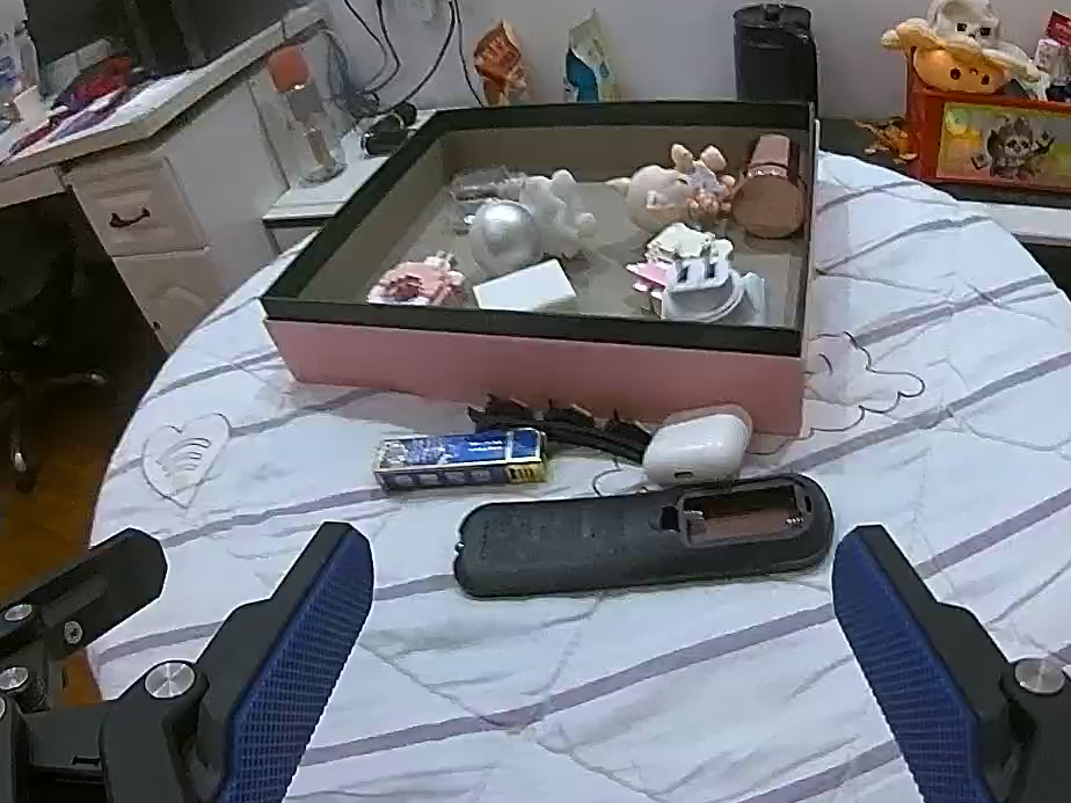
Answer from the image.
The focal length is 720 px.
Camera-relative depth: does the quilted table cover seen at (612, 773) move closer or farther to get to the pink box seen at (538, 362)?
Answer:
farther
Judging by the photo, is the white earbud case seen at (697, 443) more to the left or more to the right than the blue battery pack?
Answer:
right
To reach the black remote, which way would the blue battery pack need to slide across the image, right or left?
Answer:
right
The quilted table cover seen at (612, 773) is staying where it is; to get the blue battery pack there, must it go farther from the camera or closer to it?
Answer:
closer
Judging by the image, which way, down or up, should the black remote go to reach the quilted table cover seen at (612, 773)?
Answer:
down
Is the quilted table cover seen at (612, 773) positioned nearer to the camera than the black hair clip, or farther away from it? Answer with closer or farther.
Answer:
closer
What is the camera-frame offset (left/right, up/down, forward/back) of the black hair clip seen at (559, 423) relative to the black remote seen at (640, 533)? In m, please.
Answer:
0.035 left, 0.038 up, 0.058 forward
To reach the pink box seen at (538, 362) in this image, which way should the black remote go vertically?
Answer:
up
